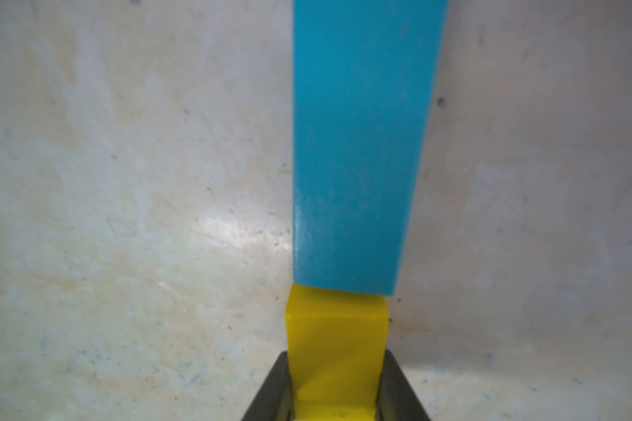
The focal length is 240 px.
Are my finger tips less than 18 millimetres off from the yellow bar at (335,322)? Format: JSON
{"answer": false}

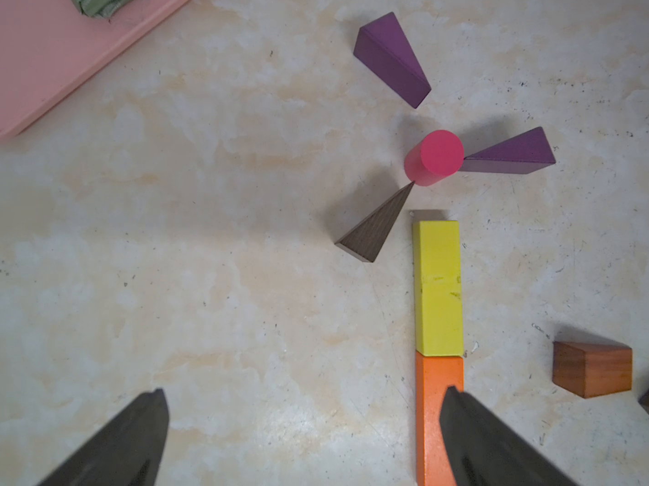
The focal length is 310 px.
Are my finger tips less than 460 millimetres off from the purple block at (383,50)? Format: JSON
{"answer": true}

